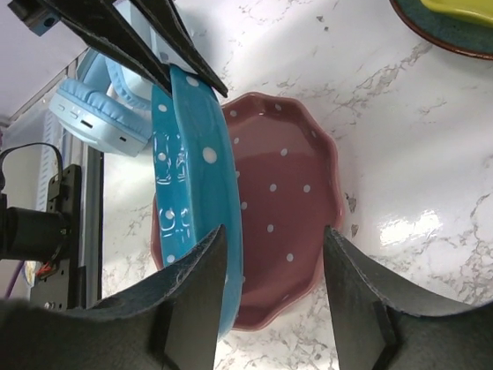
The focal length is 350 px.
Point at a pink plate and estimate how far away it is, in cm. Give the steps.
Position in the image: (286, 159)
Edges: (279, 97), (290, 304)
Apparent size = sqrt((290 - 279)**2 + (304 - 97)**2) = 207 px
Physical size ~ 15.8 cm
Distance = focal length * physical size / apparent size = 350 * 15.8 / 207 = 26.7 cm
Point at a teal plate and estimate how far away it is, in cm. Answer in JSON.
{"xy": [466, 38], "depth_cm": 21.3}
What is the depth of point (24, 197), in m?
0.556
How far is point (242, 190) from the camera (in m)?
0.300
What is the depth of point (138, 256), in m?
0.370
